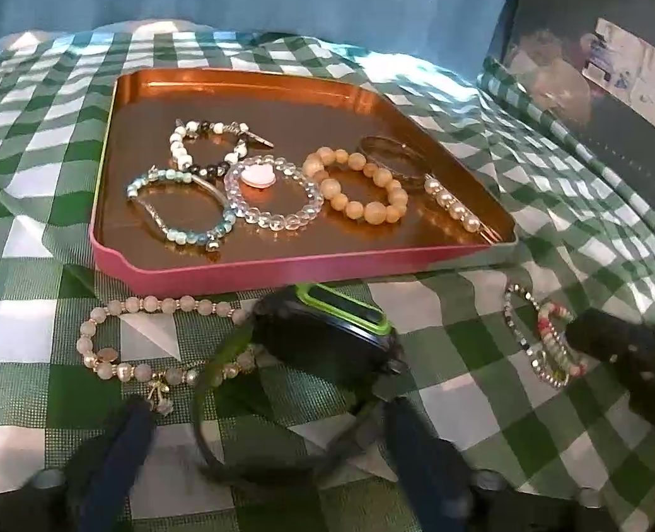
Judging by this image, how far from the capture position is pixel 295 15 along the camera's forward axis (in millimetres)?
448

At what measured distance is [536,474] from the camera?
13.2cm

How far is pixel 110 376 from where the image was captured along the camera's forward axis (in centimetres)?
11.4

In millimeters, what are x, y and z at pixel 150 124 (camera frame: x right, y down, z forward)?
(-125, -106, 249)

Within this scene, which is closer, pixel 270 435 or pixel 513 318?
pixel 270 435

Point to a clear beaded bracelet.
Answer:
(275, 192)

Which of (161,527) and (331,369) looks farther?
(331,369)

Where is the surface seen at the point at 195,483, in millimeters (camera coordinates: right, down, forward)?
(-39, 67, 100)

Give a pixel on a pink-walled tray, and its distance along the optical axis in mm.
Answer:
[297, 265], 161 mm

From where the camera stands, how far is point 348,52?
502 mm

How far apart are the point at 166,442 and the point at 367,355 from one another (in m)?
0.070

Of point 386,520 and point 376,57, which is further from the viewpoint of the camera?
point 376,57

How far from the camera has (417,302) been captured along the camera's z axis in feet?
0.600

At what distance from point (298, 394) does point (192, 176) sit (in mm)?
135

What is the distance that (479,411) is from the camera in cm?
14.9

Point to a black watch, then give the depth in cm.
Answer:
(316, 337), 11.8 cm

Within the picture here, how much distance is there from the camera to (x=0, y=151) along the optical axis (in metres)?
0.184

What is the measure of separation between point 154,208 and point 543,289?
23.7 cm

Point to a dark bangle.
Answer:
[392,154]

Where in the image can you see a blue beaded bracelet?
(178, 211)

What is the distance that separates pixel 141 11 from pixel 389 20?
0.352 meters

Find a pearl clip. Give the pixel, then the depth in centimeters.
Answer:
[455, 208], 24.6 centimeters

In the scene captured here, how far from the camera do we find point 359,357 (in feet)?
0.391
